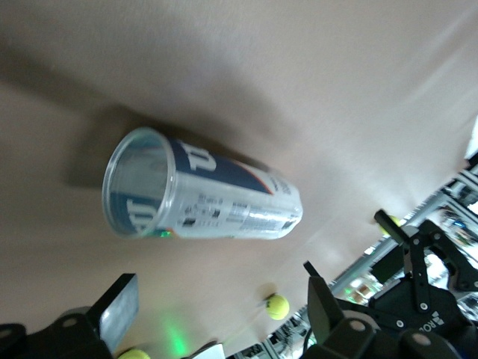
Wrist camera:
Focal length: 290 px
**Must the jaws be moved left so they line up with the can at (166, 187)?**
Yes

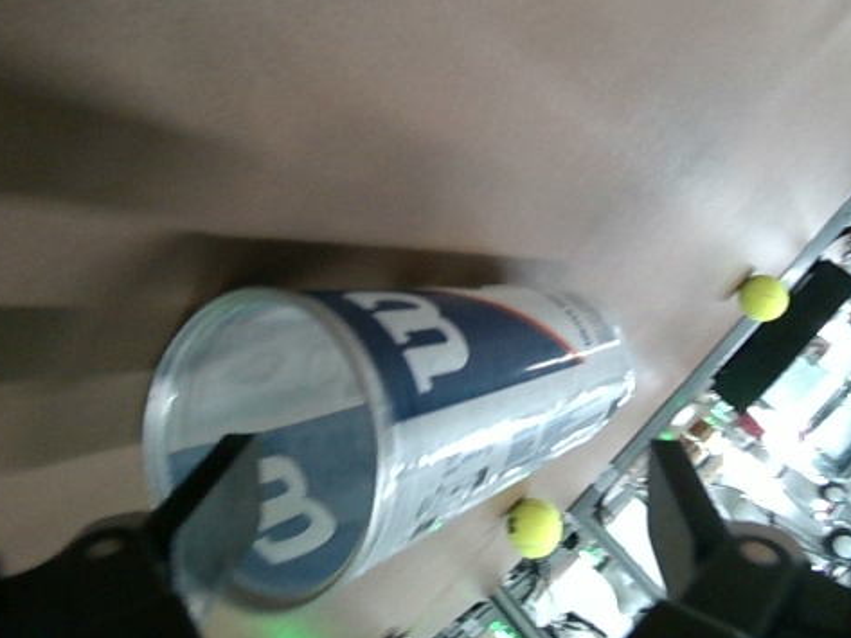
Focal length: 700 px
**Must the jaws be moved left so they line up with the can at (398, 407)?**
Yes

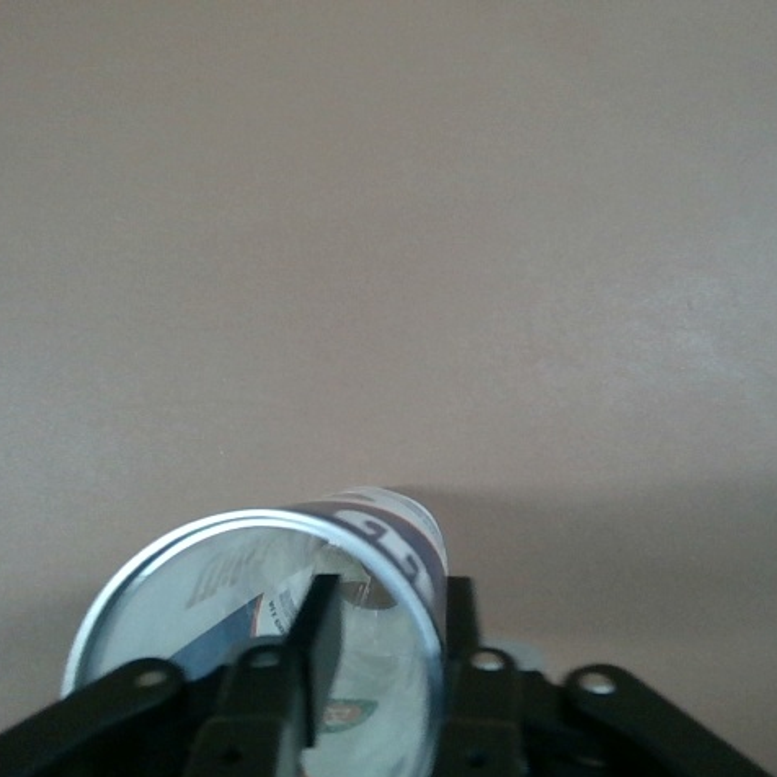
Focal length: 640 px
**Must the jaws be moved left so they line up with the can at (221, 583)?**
Yes

